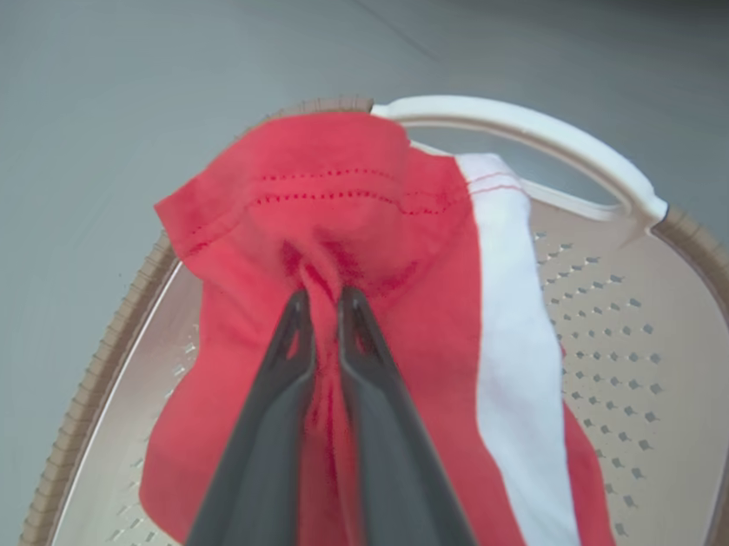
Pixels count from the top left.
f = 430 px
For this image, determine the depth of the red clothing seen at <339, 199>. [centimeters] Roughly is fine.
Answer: 10 cm
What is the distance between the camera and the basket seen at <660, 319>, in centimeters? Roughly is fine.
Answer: 17 cm
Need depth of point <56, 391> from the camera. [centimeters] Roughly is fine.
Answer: 33 cm
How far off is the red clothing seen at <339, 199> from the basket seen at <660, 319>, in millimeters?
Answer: 148 mm
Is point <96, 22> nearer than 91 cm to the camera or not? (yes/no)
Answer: yes
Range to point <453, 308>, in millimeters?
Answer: 96 mm
